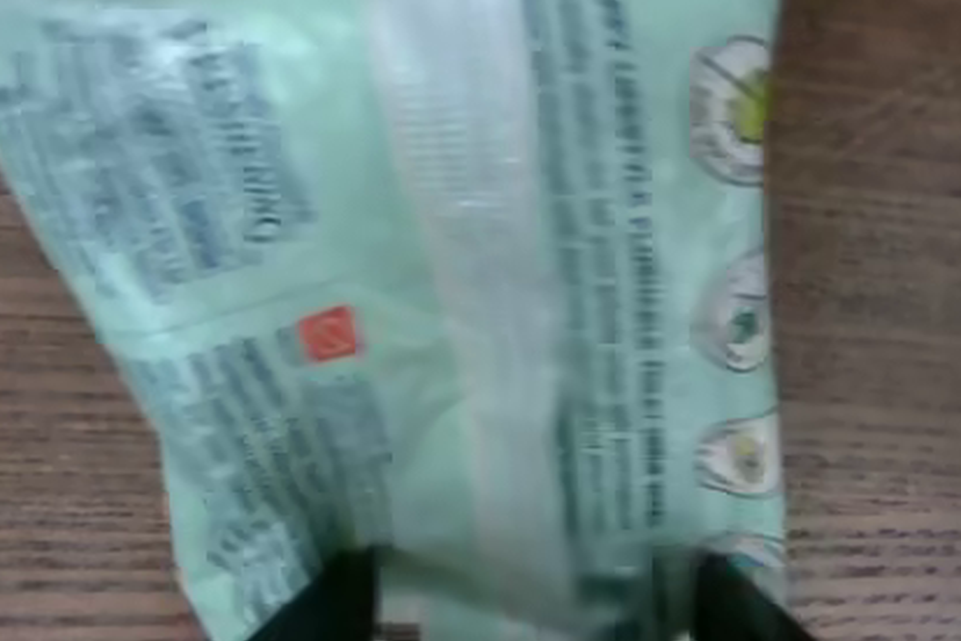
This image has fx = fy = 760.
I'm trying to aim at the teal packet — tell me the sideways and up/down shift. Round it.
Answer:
Adjust 0.02m to the left and 0.06m up.
